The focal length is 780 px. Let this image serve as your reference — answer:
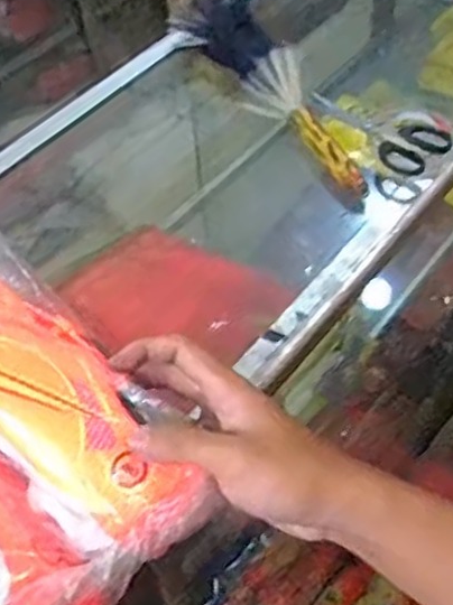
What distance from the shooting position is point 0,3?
6.789 feet

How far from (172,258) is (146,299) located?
75mm

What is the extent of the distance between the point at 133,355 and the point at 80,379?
35 mm

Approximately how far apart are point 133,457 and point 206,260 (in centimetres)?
45.9

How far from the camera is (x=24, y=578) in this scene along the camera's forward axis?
1.288ft

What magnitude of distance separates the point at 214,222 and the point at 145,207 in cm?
119.3

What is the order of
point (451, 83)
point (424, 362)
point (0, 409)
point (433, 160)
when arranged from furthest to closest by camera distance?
point (424, 362) → point (451, 83) → point (433, 160) → point (0, 409)

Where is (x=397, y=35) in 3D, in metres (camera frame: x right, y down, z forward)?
(0.292, -0.453, 1.326)

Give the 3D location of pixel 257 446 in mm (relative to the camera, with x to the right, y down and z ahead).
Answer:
(17, 78, 418)

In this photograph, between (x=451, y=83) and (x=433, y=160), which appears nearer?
(x=433, y=160)

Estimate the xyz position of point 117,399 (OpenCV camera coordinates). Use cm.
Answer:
(-6.2, 5.6, 45.1)

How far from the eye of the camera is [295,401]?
0.756 metres

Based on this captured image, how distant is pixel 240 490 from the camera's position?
417 millimetres

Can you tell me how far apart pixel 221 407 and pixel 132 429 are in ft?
0.168

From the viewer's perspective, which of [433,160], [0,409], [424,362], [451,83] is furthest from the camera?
[424,362]

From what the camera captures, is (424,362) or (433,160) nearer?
(433,160)

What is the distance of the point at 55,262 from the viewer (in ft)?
6.798

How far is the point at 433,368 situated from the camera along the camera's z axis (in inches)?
59.19

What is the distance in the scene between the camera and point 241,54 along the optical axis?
834 millimetres

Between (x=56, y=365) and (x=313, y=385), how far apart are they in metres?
0.351

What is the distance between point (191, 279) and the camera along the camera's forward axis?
2.803ft

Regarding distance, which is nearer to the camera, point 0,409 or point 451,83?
point 0,409

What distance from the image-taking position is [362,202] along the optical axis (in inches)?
28.29
